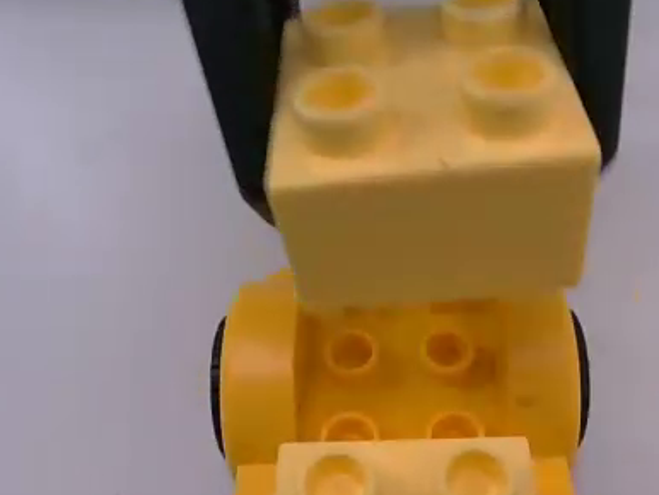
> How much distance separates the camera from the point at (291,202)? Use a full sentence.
The depth of the point at (291,202) is 6.9 centimetres.
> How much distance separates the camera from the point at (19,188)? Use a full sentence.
The depth of the point at (19,188) is 18.6 centimetres.
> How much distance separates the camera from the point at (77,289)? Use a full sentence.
The depth of the point at (77,289) is 15.9 centimetres.
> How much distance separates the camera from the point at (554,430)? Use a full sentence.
The depth of the point at (554,430) is 9.6 centimetres.
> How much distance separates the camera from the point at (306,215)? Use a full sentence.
The depth of the point at (306,215) is 7.1 centimetres.
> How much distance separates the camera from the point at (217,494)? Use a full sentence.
The depth of the point at (217,494) is 12.0 centimetres.
